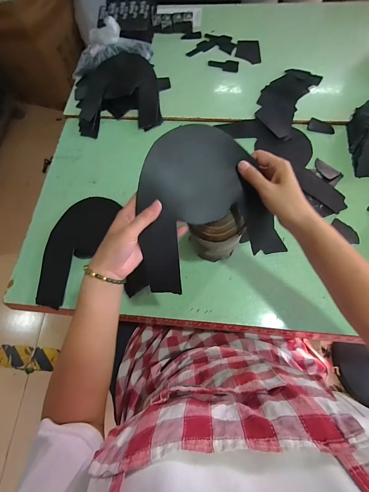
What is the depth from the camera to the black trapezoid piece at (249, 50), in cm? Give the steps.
Edge pixels: (234, 53), (260, 53)
Physical size across the view: about 7.8 cm
Size in the image = 260 - 234 = 26 px
Focal length: about 250 px
Depth = focal length * physical size / size in the image = 250 * 7.8 / 26 = 75.0 cm
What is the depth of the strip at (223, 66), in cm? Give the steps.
Edge pixels: (207, 63), (238, 67)
Physical size across the view: about 9.3 cm
Size in the image = sqrt((238 - 207)^2 + (67 - 63)^2) = 31 px
Depth = focal length * physical size / size in the image = 250 * 9.3 / 31 = 75.0 cm
